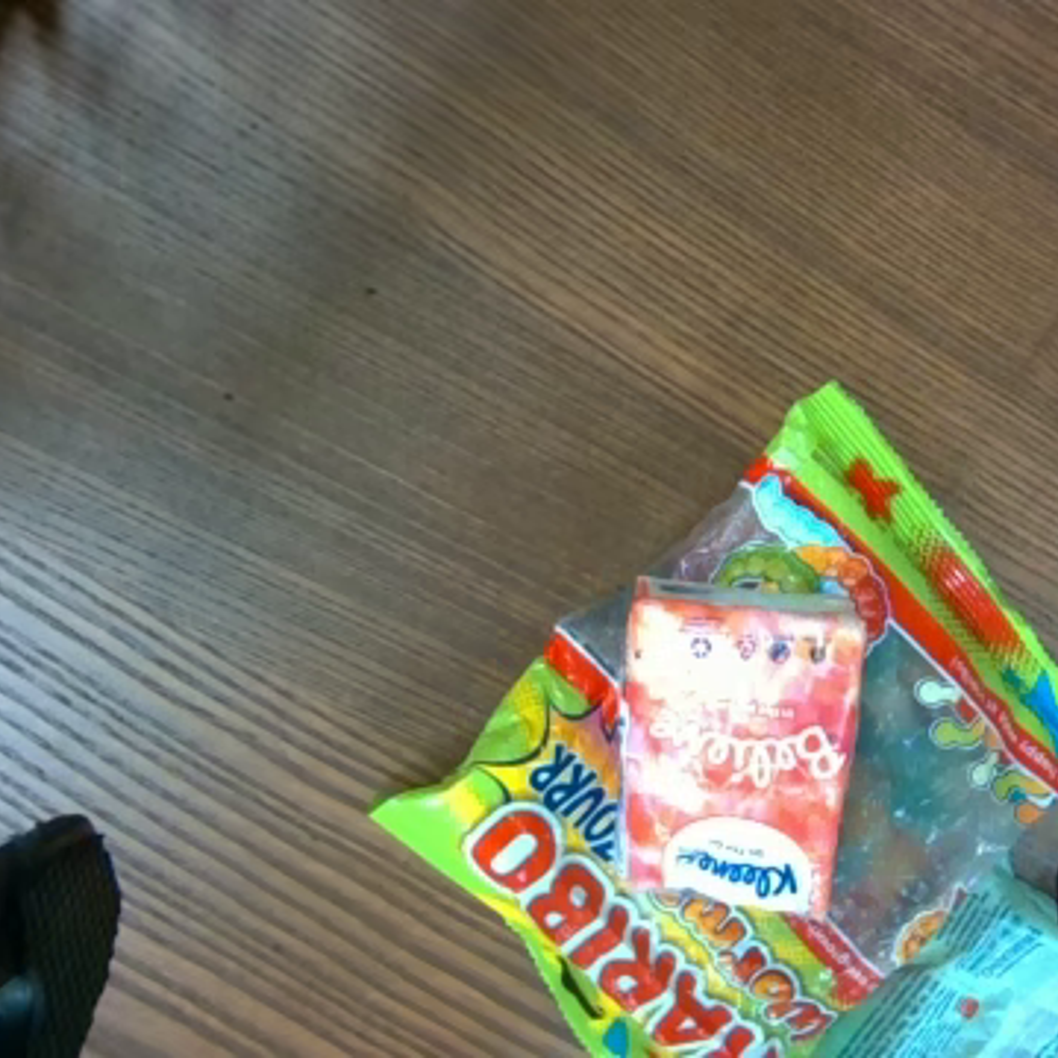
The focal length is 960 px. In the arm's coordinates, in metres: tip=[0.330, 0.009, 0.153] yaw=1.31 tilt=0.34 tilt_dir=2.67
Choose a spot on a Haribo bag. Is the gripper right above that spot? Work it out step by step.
Haribo bag: at (686, 974)
Going straight down, the gripper lands at: (547, 577)
Error right in the image ≈ 0.035 m
Error up in the image ≈ -0.101 m
Image right, in the arm's axes = (cos(yaw), sin(yaw)) = (cos(1.31), sin(1.31)) = (0.258, 0.966)
Image up, in the arm's axes = (-sin(yaw), cos(yaw)) = (-0.966, 0.258)
Move = error right × image right + error up × image up = 0.035 × (0.258, 0.966) + (-0.101) × (-0.966, 0.258) = (0.107, 0.008) m
Target = tip + move = (0.330, 0.009) + (0.107, 0.008) = (0.437, 0.017) m
Distance to move = √(0.107² + 0.008²) = 0.107 m
Lined up (within 0.02 m)? 0.107 ≥ 0.02, so no
